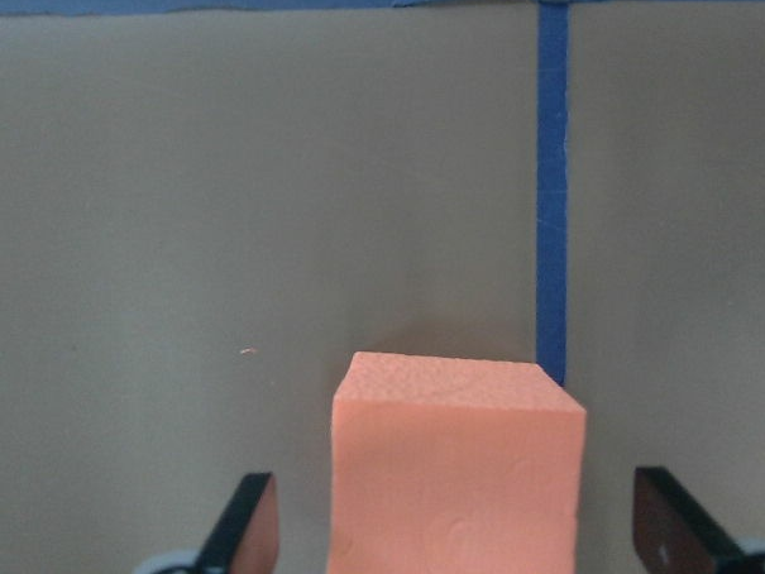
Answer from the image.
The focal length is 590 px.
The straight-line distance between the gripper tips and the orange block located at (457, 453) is 3.5 centimetres.
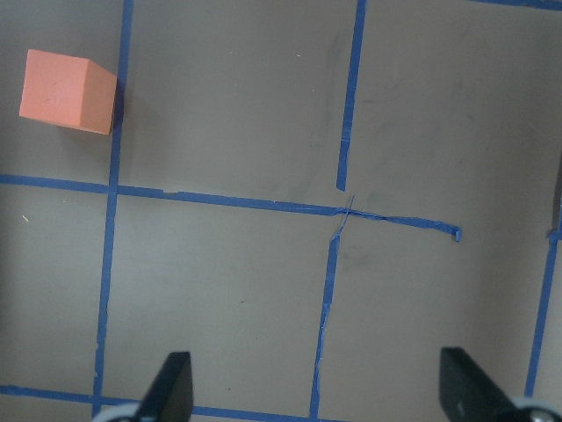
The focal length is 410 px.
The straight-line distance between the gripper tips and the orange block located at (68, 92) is 33.6 centimetres.
